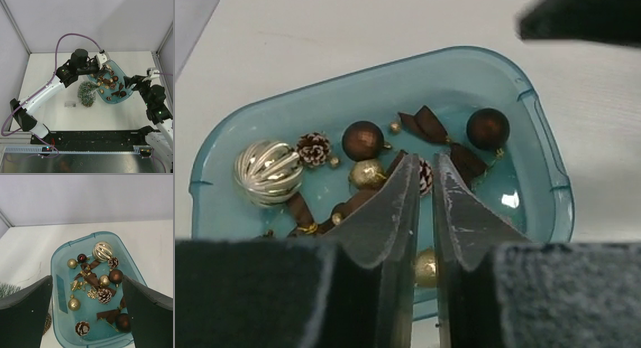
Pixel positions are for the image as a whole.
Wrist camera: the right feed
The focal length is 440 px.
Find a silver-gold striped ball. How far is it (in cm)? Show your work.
Pixel: (268, 170)
Opposite edges: (254, 142), (284, 202)
Size in the image = √((284 − 254)² + (202 − 142)²) = 67 px
Physical size ≈ 7.2 cm
Distance from the camera = focal length × physical size / size in the image = 440 × 7.2 / 67 = 47.3 cm
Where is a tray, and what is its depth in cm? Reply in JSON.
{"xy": [361, 76], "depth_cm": 47.6}
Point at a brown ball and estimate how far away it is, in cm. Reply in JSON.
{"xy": [364, 140], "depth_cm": 48.5}
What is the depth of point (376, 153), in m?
0.491
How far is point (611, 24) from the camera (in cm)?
19.3
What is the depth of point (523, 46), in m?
0.548
